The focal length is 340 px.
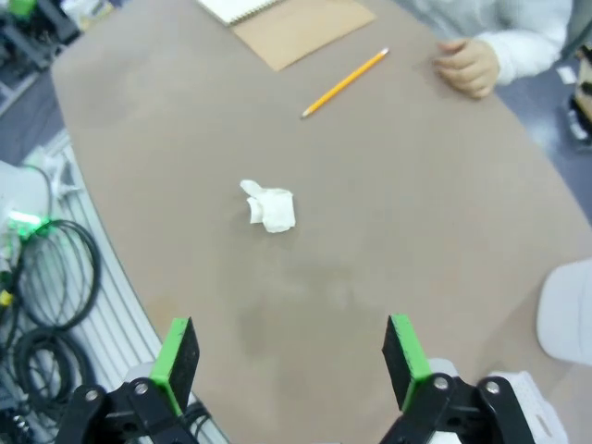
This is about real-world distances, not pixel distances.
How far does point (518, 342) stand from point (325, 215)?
31.0 cm

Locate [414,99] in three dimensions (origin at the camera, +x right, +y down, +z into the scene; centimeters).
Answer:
(16.7, -18.5, 43.3)

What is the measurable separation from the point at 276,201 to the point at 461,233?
0.23 metres

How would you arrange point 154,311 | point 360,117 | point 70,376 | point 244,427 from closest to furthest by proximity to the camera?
point 244,427 < point 154,311 < point 360,117 < point 70,376

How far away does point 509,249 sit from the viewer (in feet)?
1.26

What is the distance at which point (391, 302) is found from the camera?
0.38 m

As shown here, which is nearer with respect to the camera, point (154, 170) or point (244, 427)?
point (244, 427)

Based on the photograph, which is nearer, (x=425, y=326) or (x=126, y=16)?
(x=425, y=326)

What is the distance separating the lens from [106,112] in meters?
0.47

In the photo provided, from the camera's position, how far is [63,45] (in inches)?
65.96

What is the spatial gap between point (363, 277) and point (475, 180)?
203 millimetres

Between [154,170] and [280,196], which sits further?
[154,170]

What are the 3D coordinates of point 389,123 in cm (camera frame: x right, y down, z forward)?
(12.5, -14.3, 42.7)

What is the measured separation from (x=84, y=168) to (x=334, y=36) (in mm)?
439

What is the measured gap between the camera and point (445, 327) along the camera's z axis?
371mm

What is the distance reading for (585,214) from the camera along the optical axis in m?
1.24

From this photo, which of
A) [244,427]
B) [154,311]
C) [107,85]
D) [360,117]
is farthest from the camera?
[107,85]

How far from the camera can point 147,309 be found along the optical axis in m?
0.40

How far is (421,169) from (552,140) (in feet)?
4.99

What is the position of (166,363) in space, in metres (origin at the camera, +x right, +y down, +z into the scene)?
(-0.043, 0.044, 0.100)

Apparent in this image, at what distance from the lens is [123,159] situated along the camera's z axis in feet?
1.45

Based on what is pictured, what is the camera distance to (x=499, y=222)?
15.41 inches

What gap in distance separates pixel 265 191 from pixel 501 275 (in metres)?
0.32
